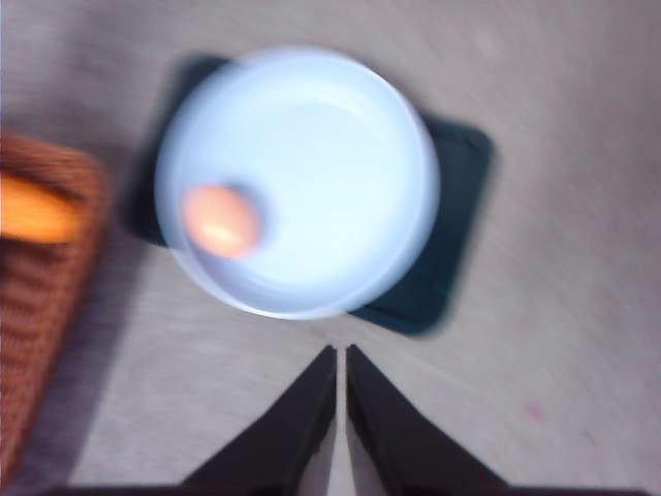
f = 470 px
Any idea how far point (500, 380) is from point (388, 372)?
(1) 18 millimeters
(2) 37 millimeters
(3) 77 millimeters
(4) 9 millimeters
(3)
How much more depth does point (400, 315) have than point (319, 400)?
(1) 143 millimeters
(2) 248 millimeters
(2)
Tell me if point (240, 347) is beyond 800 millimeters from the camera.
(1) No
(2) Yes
(1)
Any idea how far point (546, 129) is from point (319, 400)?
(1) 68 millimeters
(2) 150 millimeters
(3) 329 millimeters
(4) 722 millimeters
(3)
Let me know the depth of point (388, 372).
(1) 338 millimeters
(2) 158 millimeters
(1)
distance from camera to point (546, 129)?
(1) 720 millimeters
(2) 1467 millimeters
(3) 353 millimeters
(3)
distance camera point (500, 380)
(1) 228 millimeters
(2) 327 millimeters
(2)
